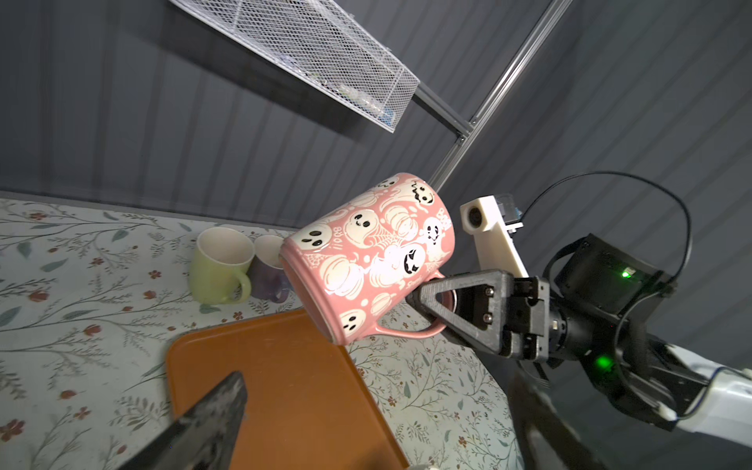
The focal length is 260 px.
### Along the gripper's forward direction, how far do the fingertips have left to the orange tray near (x=285, y=387) in meters? Tell me briefly.
Estimated 0.205 m.

### right of the claw: the orange tray near (x=285, y=387)? Answer yes or no.
no

